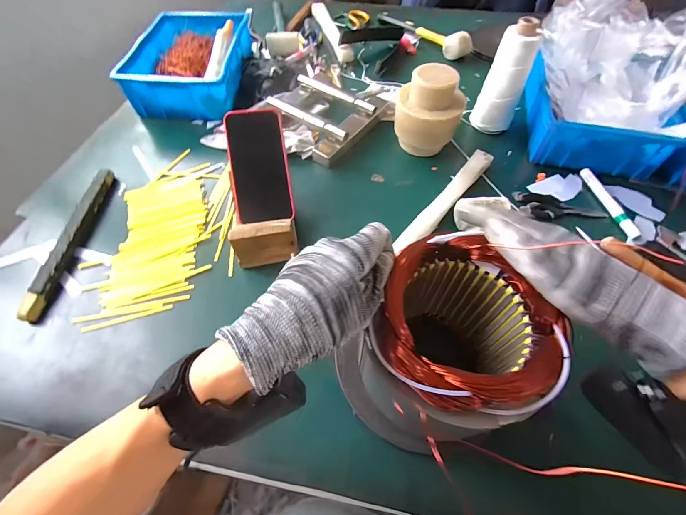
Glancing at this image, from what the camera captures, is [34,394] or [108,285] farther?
[108,285]

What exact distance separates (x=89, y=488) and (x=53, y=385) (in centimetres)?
26.9

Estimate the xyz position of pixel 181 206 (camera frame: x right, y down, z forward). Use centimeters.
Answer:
(-25.7, -8.1, 52.0)

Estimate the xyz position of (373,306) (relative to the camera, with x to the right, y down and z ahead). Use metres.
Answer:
(0.020, 0.032, 0.213)

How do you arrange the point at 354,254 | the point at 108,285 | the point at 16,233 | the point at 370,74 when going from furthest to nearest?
the point at 370,74 > the point at 16,233 > the point at 108,285 > the point at 354,254

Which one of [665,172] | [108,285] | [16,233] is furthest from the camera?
[665,172]

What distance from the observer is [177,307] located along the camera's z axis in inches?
16.81

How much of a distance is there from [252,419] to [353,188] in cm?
40.2

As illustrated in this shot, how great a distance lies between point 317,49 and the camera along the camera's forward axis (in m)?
0.795

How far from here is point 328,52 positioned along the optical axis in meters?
0.795

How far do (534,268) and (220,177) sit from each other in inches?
19.53

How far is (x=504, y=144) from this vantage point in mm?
608

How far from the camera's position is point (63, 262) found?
45.3 cm

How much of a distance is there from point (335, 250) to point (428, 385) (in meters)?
0.108

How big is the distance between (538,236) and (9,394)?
55.4 cm

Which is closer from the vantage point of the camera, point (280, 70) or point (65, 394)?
point (65, 394)

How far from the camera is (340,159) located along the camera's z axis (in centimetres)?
58.7

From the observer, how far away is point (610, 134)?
501 mm

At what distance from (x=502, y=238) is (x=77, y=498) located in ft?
0.991

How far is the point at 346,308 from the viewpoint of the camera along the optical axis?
0.199m

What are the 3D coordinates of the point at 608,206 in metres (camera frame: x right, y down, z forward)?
(0.417, -0.080, 0.512)

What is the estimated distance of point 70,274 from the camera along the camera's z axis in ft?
1.492

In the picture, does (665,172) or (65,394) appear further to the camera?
(665,172)
